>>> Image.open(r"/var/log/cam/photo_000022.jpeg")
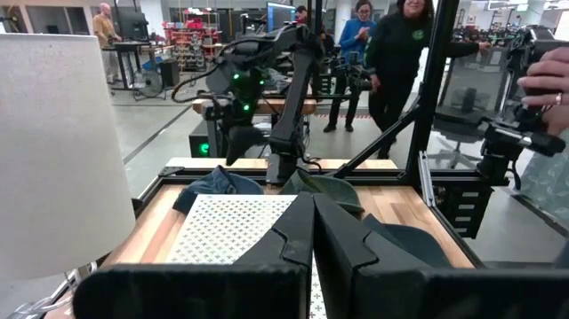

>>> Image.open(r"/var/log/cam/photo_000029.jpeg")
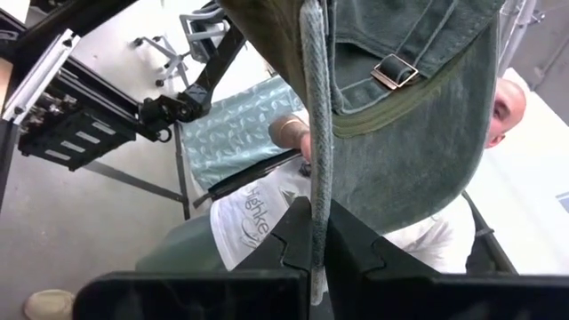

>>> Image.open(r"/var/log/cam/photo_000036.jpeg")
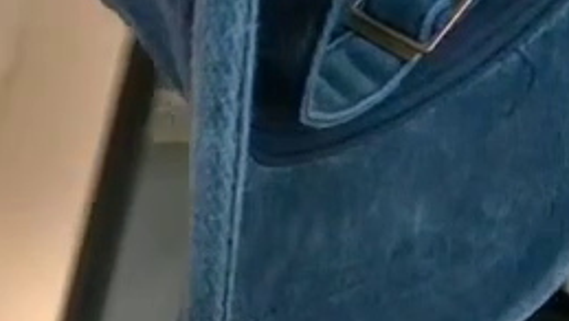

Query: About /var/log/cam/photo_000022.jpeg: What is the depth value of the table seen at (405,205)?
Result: 74.8 centimeters.
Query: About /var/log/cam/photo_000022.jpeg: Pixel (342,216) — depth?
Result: 8.3 centimeters.
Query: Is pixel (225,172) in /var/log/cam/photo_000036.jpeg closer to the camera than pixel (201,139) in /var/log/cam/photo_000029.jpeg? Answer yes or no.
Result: Yes.
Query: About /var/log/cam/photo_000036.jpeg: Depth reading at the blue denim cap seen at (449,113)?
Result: 18.3 centimeters.
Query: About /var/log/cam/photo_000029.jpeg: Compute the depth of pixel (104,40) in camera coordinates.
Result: 219.1 centimeters.
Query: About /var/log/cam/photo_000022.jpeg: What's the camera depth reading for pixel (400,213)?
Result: 71.8 centimeters.
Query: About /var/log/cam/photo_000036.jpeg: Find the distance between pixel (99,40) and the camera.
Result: 27.4 centimeters.
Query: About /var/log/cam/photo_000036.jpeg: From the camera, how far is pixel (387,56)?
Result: 17.3 centimeters.
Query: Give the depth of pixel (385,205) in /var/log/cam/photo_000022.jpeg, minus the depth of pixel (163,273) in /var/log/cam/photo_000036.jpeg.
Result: 43.1 centimeters.
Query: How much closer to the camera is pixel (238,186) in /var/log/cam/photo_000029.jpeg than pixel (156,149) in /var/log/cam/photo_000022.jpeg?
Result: 83.3 centimeters.
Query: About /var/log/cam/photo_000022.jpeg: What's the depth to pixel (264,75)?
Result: 60.0 centimeters.
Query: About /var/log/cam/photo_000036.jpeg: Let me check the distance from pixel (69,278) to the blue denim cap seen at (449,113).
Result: 16.4 centimeters.
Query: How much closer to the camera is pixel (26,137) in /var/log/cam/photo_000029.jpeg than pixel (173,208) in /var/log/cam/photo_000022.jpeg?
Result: 17.5 centimeters.
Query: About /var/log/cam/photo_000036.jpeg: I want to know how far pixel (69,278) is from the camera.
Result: 27.4 centimeters.
